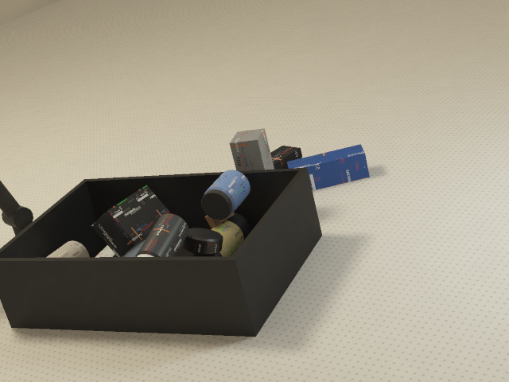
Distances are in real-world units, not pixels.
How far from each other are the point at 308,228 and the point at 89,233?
1.924ft

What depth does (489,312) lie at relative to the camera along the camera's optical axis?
1.654 m

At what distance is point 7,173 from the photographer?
9.893 ft

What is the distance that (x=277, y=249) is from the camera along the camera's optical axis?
186.6cm

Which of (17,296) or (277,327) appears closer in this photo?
(277,327)

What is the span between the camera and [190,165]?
2.684 m

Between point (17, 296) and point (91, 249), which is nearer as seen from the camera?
point (17, 296)

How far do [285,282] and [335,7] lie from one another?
2.420 meters

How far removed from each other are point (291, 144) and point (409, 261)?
0.843 metres

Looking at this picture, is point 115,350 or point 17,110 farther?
point 17,110

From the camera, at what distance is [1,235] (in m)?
2.527

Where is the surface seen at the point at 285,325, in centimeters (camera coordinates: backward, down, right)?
(-177.0, 26.0, 6.1)

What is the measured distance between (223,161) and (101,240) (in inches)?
19.69

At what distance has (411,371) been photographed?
1.549 m

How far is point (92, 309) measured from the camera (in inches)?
74.75

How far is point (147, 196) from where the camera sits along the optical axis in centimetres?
203.6

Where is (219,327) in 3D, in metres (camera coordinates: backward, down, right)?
(-1.785, 0.265, -0.069)
